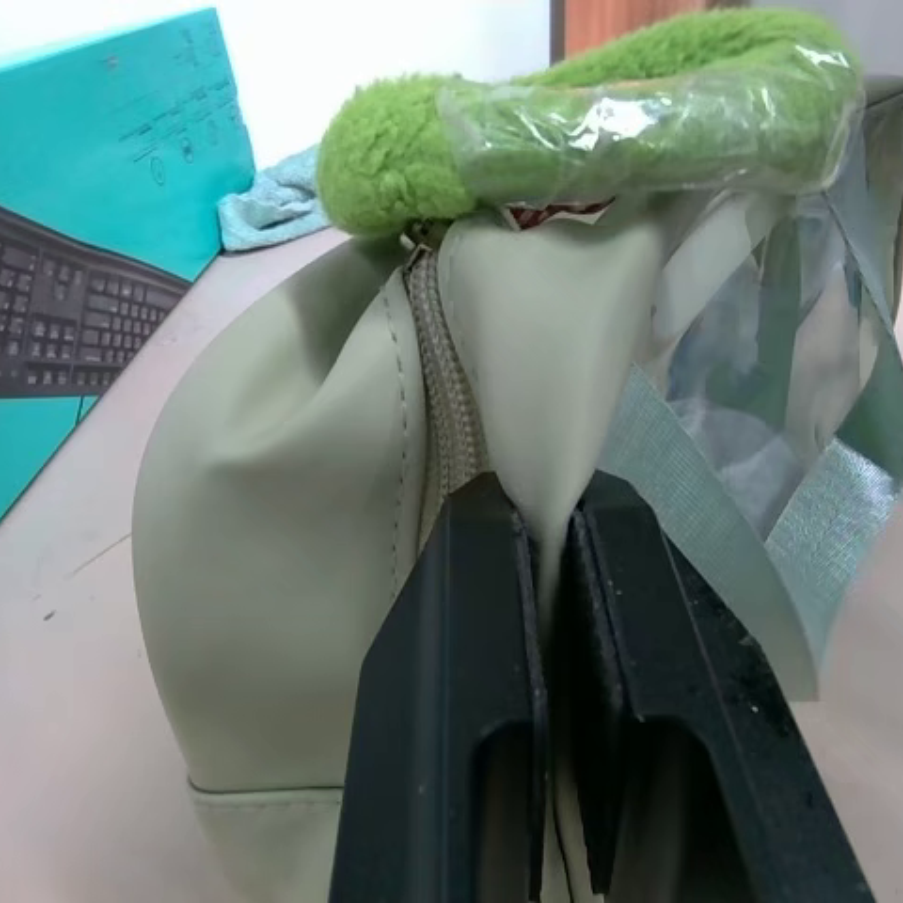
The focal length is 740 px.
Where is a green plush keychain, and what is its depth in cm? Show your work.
Position in the image: (742, 98)
Edge pixels: (322, 146), (861, 91)
Span in the image = sqrt((861 - 322)^2 + (146 - 91)^2) = 542 px
Physical span ≈ 7.8 cm
Depth = focal length * physical span / span in the image = 740 * 7.8 / 542 = 10.6 cm
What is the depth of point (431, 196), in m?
0.098
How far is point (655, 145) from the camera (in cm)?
9.5
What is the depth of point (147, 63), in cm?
47.3
